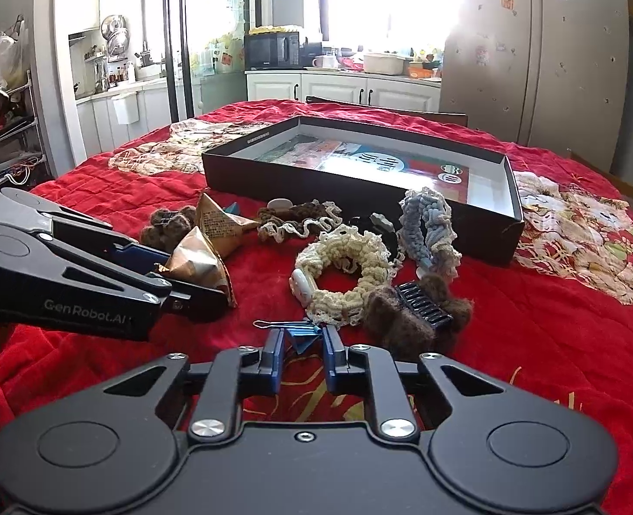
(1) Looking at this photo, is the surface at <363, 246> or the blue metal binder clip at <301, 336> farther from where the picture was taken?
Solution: surface at <363, 246>
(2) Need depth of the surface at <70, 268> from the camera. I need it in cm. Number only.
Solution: 9.4
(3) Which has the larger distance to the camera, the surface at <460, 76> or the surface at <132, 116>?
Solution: surface at <132, 116>
